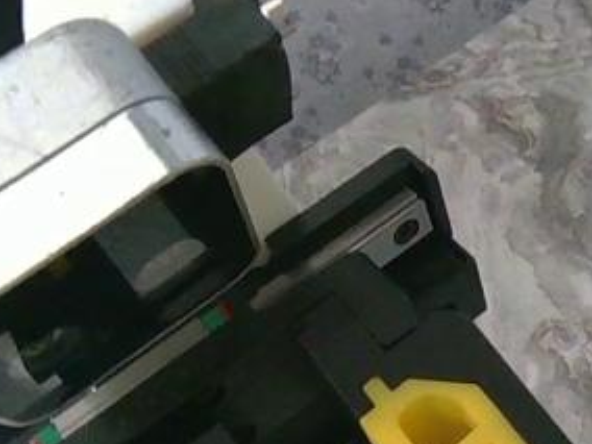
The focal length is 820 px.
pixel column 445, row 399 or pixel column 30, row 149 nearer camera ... Pixel column 30, row 149
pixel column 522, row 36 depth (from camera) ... 66.1 centimeters
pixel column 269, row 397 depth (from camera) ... 14.7 centimeters
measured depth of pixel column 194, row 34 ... 11.1 centimeters
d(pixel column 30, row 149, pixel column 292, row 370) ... 6.9 centimeters
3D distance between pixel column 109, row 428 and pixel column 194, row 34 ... 7.1 centimeters
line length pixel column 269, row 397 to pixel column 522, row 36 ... 57.7 centimeters
